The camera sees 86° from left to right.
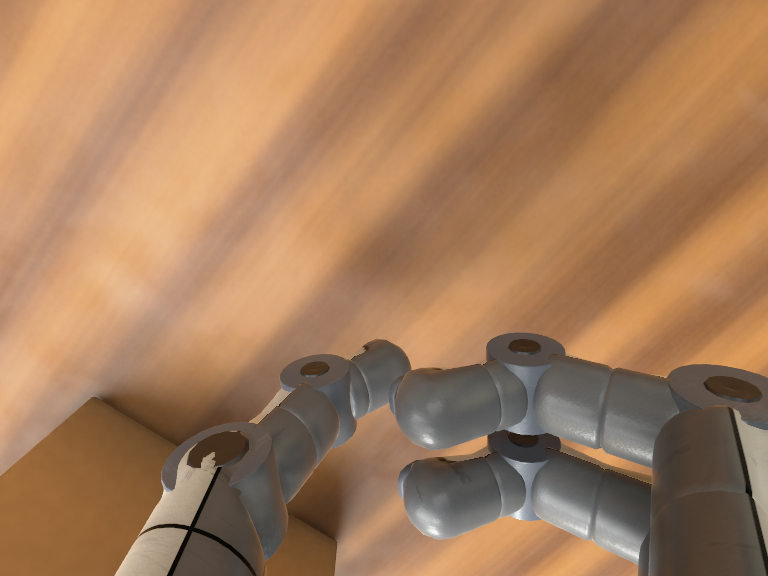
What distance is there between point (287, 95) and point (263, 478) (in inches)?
4.73

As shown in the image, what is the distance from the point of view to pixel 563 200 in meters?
0.15

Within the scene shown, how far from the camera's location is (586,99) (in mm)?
144

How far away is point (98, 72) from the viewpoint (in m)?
0.14

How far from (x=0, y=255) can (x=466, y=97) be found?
0.18 metres

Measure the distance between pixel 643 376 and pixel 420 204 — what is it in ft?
0.32

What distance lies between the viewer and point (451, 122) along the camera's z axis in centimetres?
14.5

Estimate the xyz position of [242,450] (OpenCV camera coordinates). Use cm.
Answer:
(-2.6, 3.0, 7.7)

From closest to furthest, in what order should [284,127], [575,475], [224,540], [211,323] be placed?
[224,540]
[575,475]
[284,127]
[211,323]

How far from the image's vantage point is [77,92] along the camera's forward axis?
139mm

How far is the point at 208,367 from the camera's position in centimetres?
17.1

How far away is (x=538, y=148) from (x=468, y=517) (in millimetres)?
122

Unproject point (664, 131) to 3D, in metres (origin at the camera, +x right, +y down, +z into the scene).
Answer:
(0.100, -0.056, 0.147)

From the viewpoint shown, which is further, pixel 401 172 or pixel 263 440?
pixel 401 172

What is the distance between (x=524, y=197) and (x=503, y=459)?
98mm

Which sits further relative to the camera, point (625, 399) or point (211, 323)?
point (211, 323)

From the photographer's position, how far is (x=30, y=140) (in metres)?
0.14

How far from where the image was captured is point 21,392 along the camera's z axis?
6.78 inches

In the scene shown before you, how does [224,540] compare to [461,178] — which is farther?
[461,178]

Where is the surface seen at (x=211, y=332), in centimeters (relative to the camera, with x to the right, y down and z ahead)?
(-6.9, 1.8, 16.6)

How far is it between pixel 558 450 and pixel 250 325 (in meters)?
0.12

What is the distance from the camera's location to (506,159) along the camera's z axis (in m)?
0.15

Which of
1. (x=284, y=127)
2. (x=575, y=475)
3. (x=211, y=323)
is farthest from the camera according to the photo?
(x=211, y=323)
